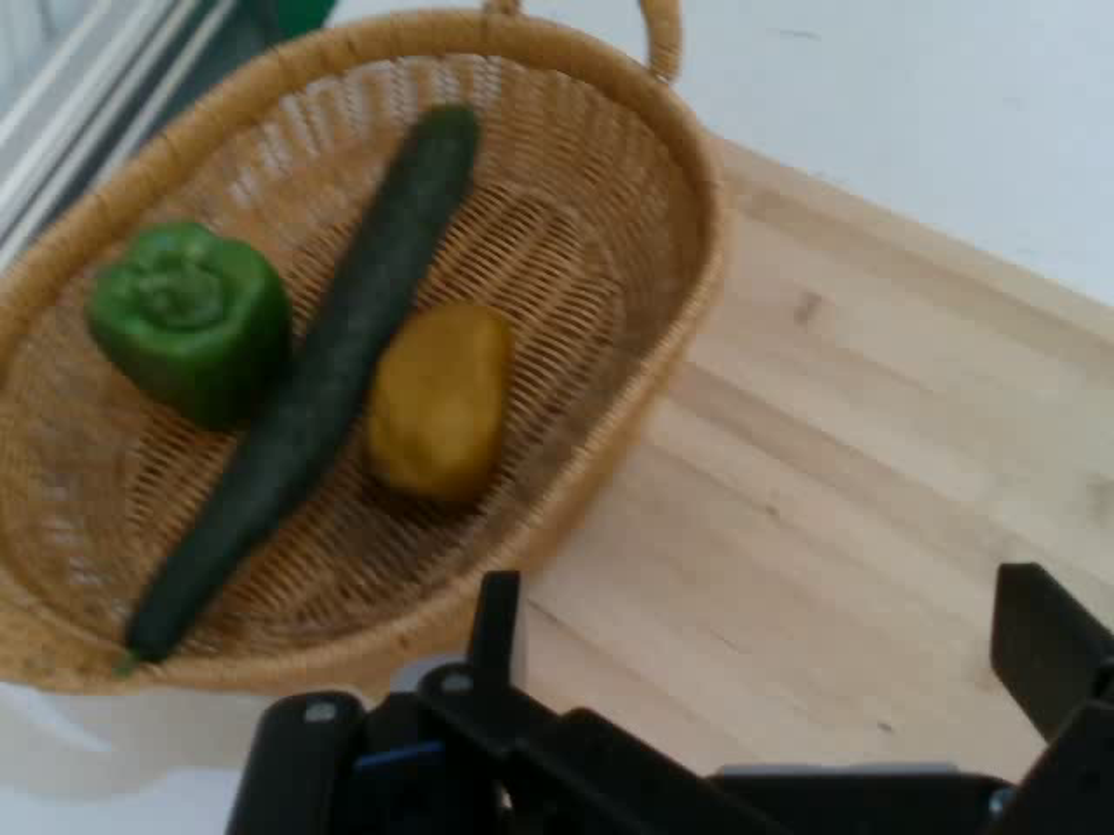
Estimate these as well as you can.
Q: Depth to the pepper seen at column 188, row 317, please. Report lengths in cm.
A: 42.6 centimetres
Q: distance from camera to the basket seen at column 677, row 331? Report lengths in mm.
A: 407 millimetres
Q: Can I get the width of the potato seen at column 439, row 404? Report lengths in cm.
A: 5.6 centimetres
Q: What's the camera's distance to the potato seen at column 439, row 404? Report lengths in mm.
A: 418 millimetres
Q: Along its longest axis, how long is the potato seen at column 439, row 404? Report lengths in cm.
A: 8.6 centimetres
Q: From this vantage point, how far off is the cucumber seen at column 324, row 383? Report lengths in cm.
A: 42.5 centimetres
